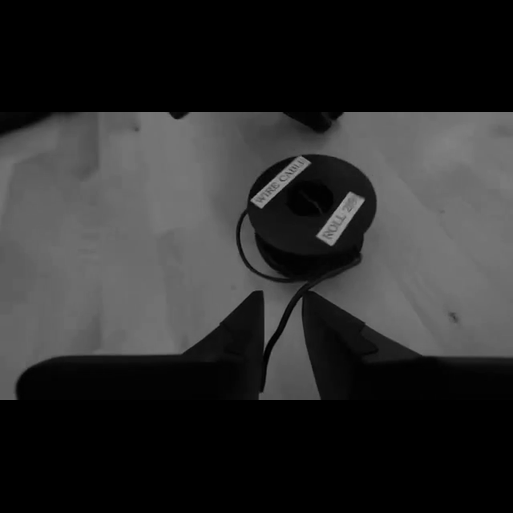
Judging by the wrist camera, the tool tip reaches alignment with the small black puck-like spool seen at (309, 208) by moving up.
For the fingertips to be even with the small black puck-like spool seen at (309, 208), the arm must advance 0.043 m.
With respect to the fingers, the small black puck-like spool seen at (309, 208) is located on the right.
